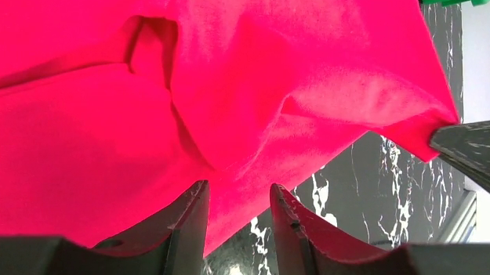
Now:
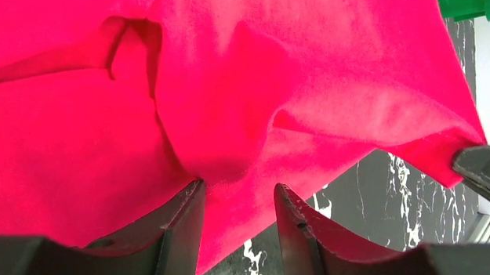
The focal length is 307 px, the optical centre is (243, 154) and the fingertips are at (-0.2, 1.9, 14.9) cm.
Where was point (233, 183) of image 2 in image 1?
[241, 166]
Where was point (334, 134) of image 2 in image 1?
[333, 118]
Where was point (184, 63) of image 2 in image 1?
[196, 56]
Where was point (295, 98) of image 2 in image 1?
[301, 85]
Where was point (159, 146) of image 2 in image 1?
[174, 133]
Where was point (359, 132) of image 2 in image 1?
[354, 115]
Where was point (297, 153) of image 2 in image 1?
[297, 136]
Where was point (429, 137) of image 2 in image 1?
[411, 118]
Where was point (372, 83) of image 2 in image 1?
[364, 71]
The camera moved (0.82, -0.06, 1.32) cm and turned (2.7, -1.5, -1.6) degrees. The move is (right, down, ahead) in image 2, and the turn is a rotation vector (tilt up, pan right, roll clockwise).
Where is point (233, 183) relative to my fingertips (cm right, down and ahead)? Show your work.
Match in image 1: (241, 166)
Lens distortion: small
With the camera's turn undone = (241, 166) rotated by (-2.7, 1.5, 1.6) degrees = (249, 181)
Shift in x = 249 - 233 = 16 px
Pixels from centre = 249 - 243 = 6 px
Depth = (focal length · move right - pixels from centre · move ahead) / shift = (307 · 0.82 - 6 · 1.32) / 16 = (251.74 - 7.92) / 16 = 243.82 / 16 = 15.2 cm
Right of the camera = (x - centre x) · depth / focal length = (233 - 243) · 15.2 / 307 = -0.5 cm
Down from the camera = (y - centre y) · depth / focal length = (183 - 154) · 15.2 / 307 = 1.4 cm
Offset = (right, down, depth) - fingertips = (-0.5, 1.4, 15.2) - (-0.2, 1.9, 14.9) = (-0.3, -0.5, 0.3) cm
Between the fingers? maybe
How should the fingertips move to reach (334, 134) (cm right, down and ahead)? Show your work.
Match in image 1: (333, 118)
Lens distortion: small
With the camera's turn undone = (333, 118) rotated by (-2.7, 1.5, 1.6) degrees = (342, 135)
Shift in x = 342 - 334 = 8 px, too small to triangulate
Depth by eye ≈ 14.8 cm
Right of the camera = (x - centre x) · depth / focal length = (334 - 243) · 14.8 / 307 = 4.4 cm
Down from the camera = (y - centre y) · depth / focal length = (134 - 154) · 14.8 / 307 = -1.0 cm
Offset = (right, down, depth) - fingertips = (4.4, -1.0, 14.8) - (-0.2, 1.9, 14.9) = (4.6, -2.9, -0.1) cm
Between the fingers? no
